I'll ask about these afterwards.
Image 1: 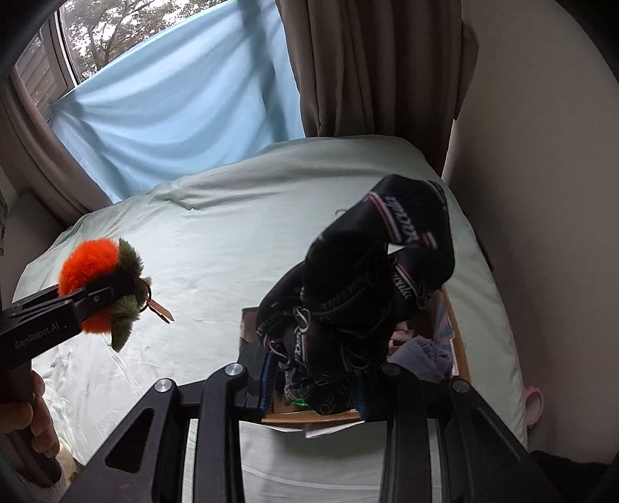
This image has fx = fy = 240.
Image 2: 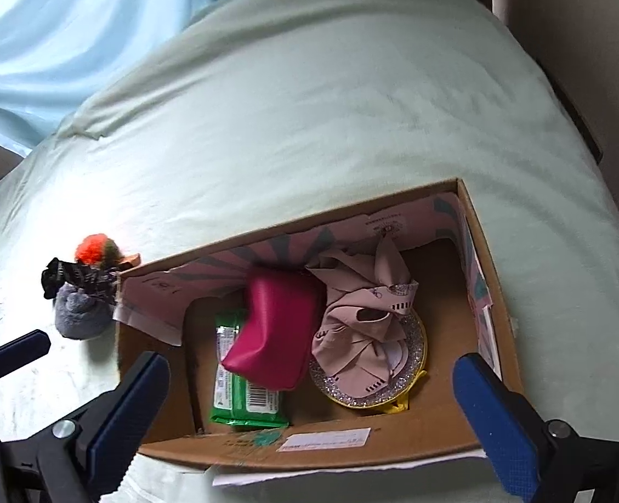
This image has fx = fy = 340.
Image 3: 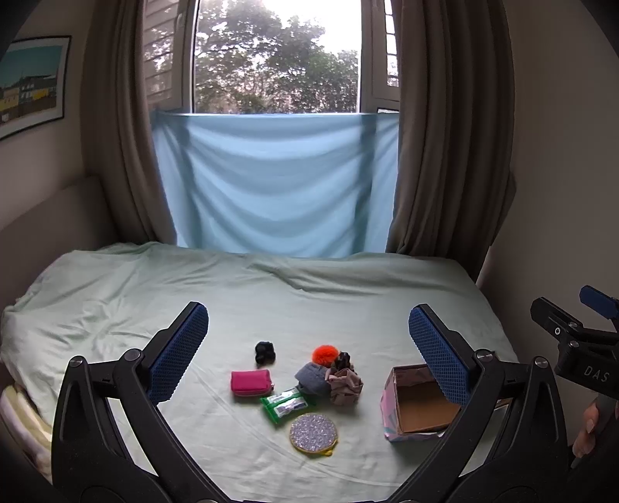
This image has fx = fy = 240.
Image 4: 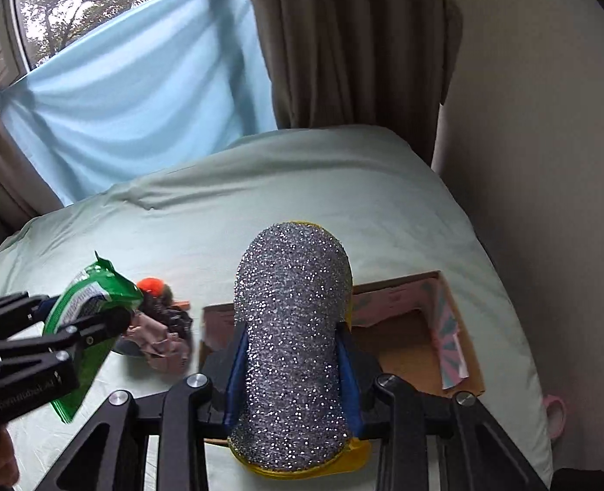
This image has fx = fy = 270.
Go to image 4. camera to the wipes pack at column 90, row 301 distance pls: 122 mm
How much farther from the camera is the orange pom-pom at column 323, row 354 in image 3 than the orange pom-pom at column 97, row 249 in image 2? 160 mm
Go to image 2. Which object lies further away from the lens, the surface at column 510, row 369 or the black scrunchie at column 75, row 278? the black scrunchie at column 75, row 278
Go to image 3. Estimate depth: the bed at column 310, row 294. 843 mm
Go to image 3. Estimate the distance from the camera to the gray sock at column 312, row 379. 488 mm
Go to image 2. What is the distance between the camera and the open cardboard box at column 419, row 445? 170 mm
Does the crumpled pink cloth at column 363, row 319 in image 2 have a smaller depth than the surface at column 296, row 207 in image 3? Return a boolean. true
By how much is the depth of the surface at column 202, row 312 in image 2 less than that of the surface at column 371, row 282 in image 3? 519 mm
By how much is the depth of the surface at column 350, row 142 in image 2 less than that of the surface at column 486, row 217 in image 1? 225 mm
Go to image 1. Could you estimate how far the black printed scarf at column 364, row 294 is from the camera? 68 mm
